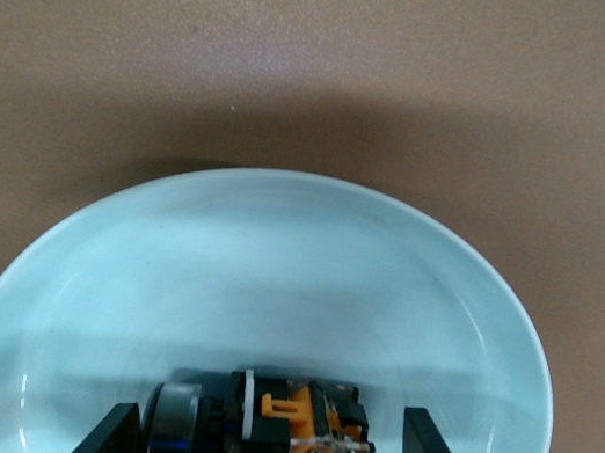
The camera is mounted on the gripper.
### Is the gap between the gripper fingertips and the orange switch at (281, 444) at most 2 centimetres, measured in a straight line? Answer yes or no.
no

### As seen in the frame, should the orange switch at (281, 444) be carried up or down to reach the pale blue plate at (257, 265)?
up

